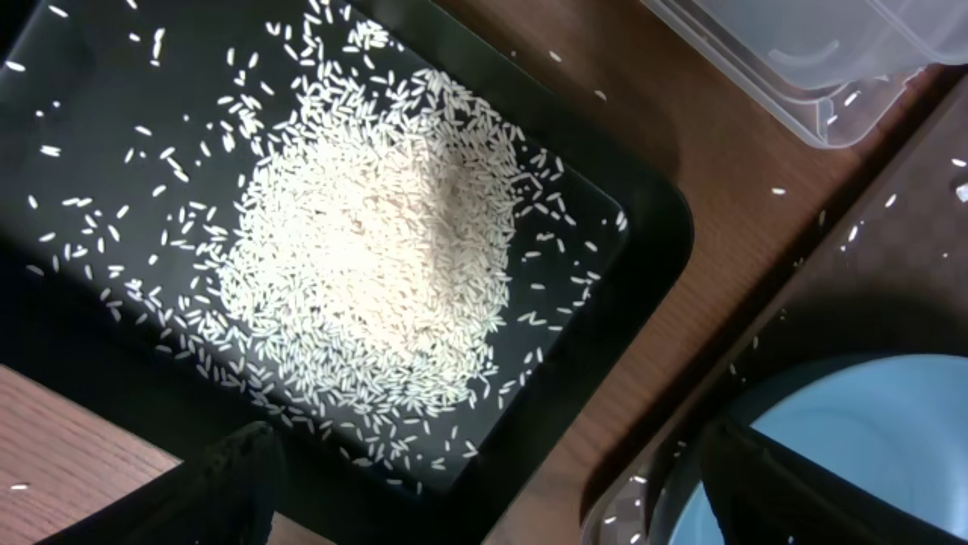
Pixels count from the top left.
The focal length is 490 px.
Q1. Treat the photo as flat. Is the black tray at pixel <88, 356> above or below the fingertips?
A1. In the photo, the black tray at pixel <88, 356> is above the fingertips.

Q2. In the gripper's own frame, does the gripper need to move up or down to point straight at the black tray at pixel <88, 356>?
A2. Go down.

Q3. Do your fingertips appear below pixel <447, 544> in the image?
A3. No.

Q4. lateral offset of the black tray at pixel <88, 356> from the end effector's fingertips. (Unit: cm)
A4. Probably 15.8 centimeters left.

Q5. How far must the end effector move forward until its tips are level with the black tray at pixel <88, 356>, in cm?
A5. About 8.8 centimeters.

